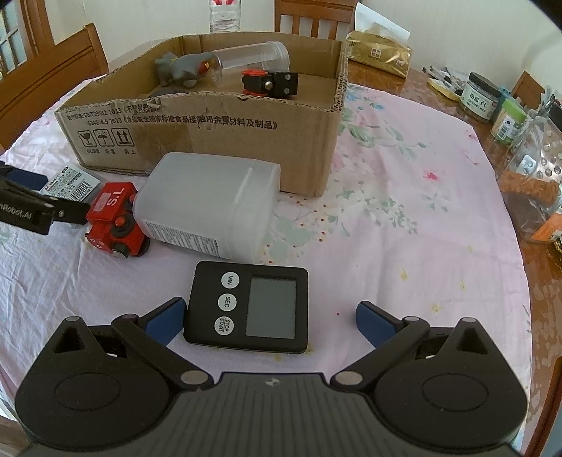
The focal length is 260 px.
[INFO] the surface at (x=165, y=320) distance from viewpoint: 4.2 in.
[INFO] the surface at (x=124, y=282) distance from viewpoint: 6.1 in.
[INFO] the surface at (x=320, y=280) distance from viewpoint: 6.4 in.
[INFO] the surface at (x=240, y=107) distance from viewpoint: 5.5 in.
